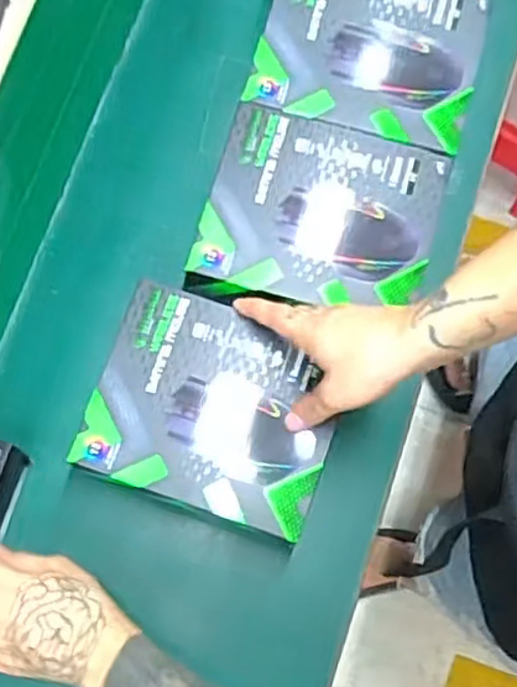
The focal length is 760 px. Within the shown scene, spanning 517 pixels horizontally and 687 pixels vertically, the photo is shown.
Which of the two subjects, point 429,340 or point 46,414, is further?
point 46,414

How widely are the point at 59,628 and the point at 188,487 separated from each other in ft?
0.47

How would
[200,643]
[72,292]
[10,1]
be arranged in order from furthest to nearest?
[10,1] > [72,292] > [200,643]

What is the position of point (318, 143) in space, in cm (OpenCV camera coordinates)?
(4.7, -15.9, 65.7)

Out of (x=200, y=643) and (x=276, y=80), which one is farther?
(x=276, y=80)

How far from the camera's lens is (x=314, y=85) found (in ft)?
2.20

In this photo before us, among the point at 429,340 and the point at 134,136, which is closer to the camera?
the point at 429,340

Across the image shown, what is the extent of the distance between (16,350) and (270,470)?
23.7cm

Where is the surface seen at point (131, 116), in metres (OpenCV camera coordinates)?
(-0.116, -0.200, 0.710)

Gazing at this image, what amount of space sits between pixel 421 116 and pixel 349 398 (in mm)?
274

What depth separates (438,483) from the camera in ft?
4.38

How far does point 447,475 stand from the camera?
1338 mm

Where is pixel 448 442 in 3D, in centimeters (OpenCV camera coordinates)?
(33.0, 18.0, 135.5)

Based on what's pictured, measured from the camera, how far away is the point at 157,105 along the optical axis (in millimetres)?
724

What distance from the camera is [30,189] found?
28.58 inches

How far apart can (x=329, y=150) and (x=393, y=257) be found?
0.349 feet

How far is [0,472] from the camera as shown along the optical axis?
1.784ft

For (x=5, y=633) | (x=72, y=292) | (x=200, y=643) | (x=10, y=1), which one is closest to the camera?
(x=5, y=633)

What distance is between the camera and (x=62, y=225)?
66.5 cm

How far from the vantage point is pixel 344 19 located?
691 millimetres

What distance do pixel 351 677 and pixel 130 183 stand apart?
3.042 feet

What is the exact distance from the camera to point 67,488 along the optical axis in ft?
1.99

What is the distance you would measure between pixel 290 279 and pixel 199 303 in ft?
0.24
